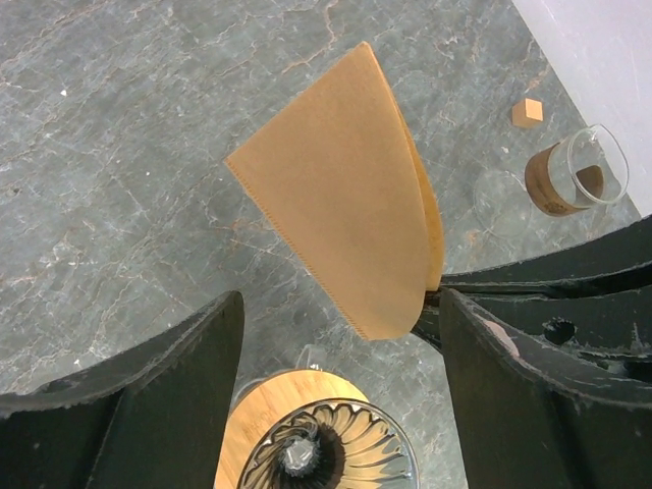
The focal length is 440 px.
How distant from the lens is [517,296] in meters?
0.15

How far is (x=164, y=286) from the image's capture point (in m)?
0.38

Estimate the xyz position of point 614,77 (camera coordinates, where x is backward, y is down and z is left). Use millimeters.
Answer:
(-553, -217, -376)

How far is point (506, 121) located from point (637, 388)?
0.53 m

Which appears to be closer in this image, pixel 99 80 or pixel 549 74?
pixel 99 80

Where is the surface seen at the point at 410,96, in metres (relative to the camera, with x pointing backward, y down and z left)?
(-0.496, -0.168, -0.096)

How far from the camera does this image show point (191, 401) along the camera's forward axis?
0.321 feet

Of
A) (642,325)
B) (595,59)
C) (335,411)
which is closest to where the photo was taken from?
(642,325)

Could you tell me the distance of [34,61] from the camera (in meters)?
0.38

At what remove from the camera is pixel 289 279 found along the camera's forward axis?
417mm

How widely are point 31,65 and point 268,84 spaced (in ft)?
0.67

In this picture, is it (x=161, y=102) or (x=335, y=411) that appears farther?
(x=161, y=102)

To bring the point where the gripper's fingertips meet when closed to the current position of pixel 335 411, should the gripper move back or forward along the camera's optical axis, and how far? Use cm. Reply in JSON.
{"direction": "forward", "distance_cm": 11.3}

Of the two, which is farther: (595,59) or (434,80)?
(595,59)

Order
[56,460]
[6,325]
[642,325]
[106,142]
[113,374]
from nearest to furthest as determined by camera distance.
[56,460] → [113,374] → [642,325] → [6,325] → [106,142]

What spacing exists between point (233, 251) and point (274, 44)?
0.22 meters

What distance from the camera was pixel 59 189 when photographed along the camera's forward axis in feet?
1.22

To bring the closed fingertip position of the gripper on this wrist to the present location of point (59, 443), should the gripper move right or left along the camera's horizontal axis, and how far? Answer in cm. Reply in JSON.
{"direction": "left", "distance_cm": 3.7}

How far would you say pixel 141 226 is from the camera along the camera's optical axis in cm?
38.6

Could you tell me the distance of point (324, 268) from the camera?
0.555 ft

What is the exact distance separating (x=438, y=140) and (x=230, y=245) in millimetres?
262

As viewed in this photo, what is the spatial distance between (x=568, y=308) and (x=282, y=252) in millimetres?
311

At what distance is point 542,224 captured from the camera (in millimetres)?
521

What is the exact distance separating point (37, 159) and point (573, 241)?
1.876 feet

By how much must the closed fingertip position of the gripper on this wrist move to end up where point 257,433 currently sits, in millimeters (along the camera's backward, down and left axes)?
(-144, 106, 50)

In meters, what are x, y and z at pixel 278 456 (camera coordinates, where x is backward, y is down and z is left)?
(-0.299, 0.144, 0.032)

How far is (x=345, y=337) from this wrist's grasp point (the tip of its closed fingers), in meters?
0.28
